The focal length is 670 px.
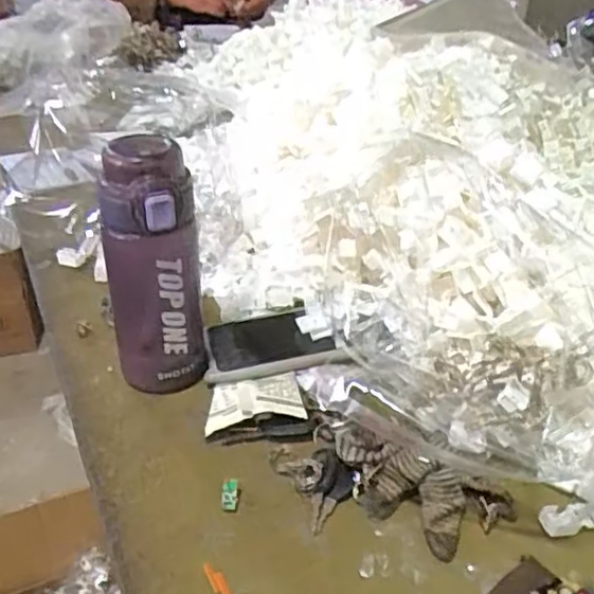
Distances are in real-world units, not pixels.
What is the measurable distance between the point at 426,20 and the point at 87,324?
817mm

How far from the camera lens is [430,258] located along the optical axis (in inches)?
23.87

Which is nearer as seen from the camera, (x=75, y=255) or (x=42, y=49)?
(x=75, y=255)

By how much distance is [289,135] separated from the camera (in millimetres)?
764

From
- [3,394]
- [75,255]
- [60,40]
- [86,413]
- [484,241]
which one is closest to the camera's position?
[86,413]

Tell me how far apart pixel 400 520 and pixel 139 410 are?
0.226 m

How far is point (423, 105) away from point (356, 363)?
0.295 m

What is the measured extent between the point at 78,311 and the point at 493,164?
418 millimetres

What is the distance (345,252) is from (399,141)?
11.5cm

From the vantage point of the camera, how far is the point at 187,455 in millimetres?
509

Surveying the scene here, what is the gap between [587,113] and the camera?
90.3 centimetres

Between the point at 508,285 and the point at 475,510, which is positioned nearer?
the point at 475,510

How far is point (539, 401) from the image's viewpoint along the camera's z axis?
48.5cm

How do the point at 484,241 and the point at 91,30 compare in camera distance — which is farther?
the point at 91,30

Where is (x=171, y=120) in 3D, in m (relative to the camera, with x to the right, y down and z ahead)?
(-0.131, -0.184, 0.708)

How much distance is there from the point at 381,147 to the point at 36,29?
0.861 m

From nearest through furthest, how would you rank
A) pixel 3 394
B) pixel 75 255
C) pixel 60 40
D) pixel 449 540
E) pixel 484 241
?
1. pixel 449 540
2. pixel 484 241
3. pixel 75 255
4. pixel 60 40
5. pixel 3 394

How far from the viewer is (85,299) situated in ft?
2.190

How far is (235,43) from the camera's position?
1262mm

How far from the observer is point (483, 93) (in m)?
0.741

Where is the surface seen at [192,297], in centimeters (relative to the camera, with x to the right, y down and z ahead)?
(-8.4, 0.0, 54.0)

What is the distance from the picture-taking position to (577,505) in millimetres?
475

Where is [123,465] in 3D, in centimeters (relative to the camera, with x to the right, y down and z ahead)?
(-12.9, 12.5, 50.0)
